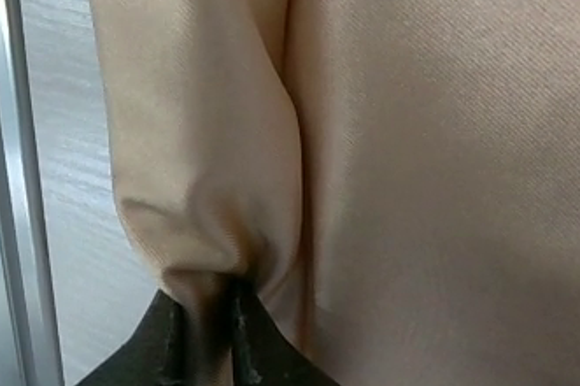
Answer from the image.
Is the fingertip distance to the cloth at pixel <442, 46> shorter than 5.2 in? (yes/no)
yes
